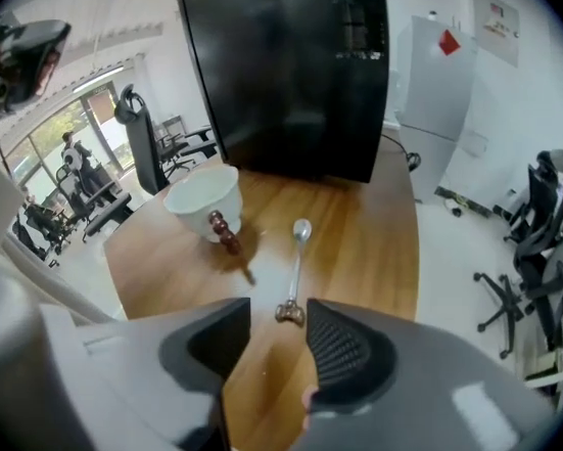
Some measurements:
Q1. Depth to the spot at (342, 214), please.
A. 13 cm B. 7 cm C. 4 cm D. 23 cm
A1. D.

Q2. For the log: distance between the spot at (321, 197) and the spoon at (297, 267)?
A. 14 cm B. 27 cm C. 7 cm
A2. A.

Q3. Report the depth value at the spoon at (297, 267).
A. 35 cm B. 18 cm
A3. B.

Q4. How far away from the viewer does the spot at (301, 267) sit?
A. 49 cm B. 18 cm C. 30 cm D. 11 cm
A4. B.

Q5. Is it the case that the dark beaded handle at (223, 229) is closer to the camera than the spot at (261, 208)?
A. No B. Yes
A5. B.

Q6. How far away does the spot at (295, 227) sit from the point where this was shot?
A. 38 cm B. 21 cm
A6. B.

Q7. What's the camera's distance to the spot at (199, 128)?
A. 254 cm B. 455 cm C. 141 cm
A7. A.

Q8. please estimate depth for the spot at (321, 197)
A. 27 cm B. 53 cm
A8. A.

